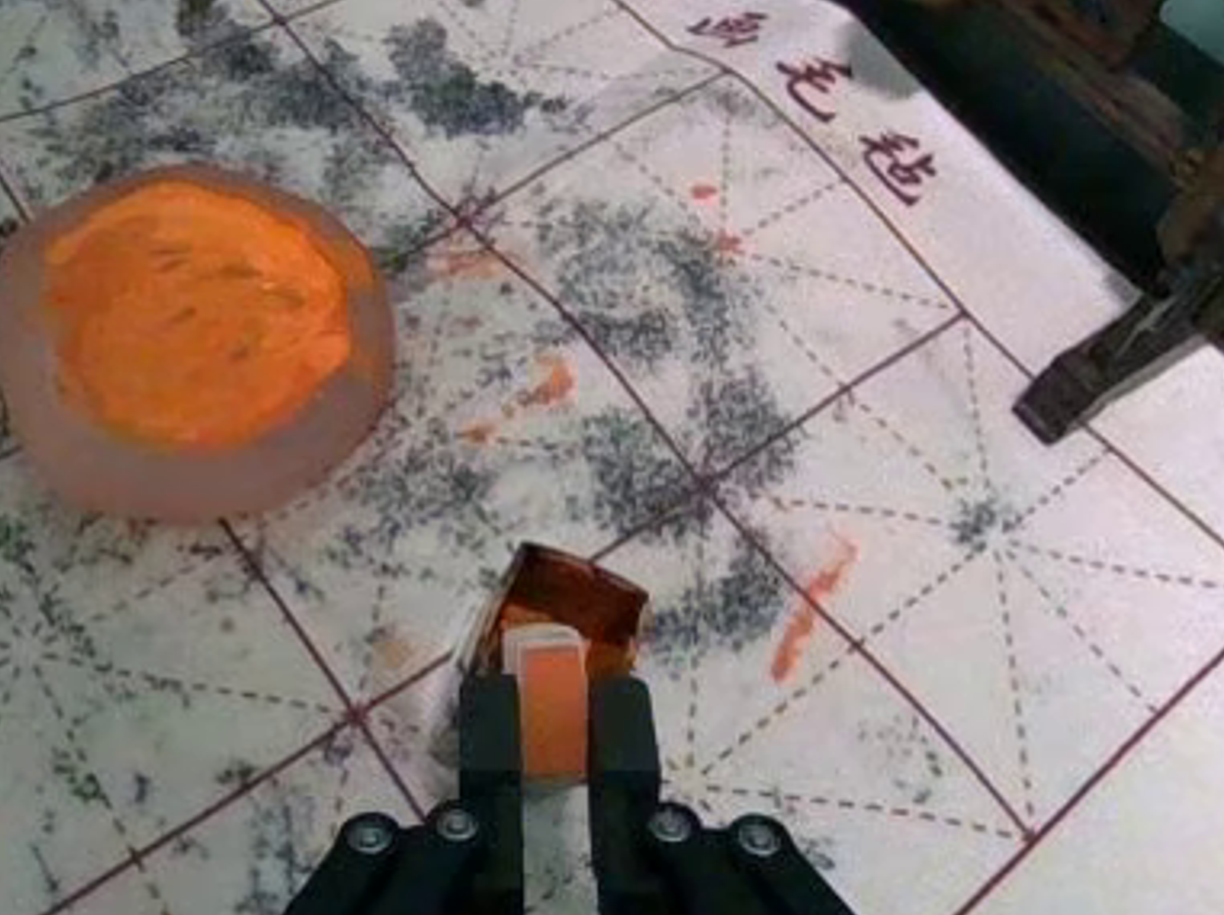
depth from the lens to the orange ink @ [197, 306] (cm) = 30.6
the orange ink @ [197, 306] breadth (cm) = 7.3
